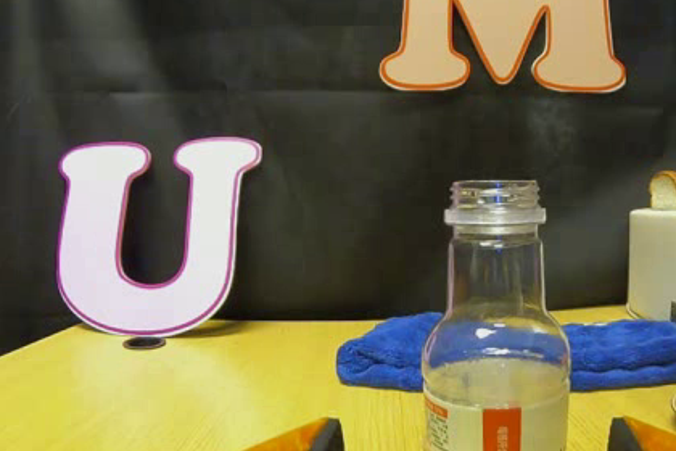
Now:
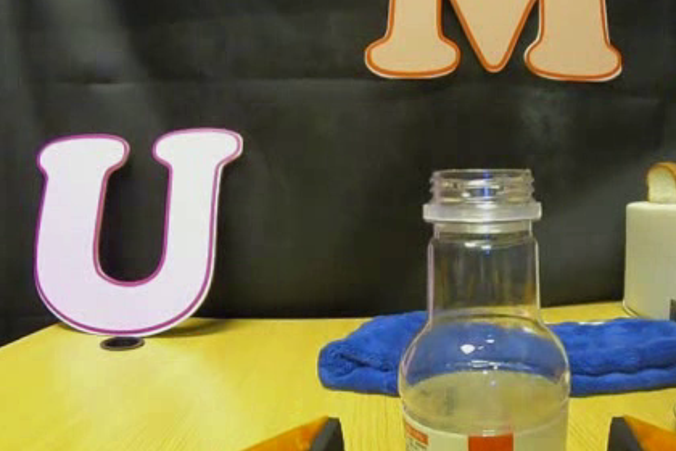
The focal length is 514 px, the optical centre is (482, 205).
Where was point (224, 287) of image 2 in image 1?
[244, 290]
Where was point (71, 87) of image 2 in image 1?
[93, 96]
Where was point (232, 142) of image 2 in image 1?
[251, 151]
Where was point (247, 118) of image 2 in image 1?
[265, 128]
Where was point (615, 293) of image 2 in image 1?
[618, 296]
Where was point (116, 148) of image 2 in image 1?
[138, 156]
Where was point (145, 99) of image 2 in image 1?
[166, 108]
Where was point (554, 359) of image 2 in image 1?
[559, 350]
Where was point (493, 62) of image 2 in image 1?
[502, 74]
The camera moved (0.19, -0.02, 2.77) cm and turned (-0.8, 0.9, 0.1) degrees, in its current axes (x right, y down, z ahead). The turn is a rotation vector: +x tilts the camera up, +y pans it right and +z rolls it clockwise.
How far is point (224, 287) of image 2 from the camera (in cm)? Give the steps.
Match in image 1: (244, 290)
Lens distortion: too large to triangulate
Depth by eye ≈ 60.9 cm
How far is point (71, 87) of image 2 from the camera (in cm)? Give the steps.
Match in image 1: (93, 96)
Lens distortion: too large to triangulate
Depth by eye ≈ 52.6 cm
